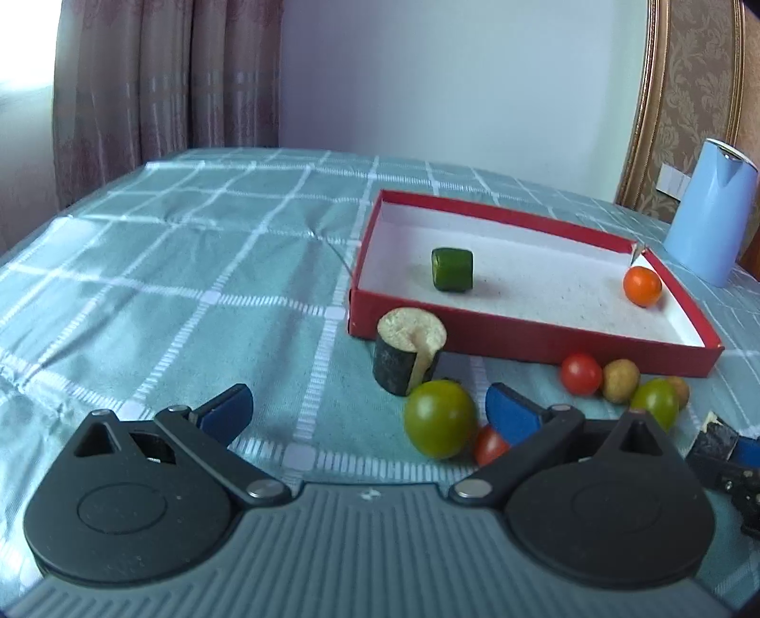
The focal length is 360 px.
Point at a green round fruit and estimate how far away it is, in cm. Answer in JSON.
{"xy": [439, 410], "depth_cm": 13.7}
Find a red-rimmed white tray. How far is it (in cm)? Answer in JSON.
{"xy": [547, 297], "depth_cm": 26.9}
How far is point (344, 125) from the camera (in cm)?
113.7
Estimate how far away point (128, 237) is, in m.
0.288
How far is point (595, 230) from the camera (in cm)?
33.3
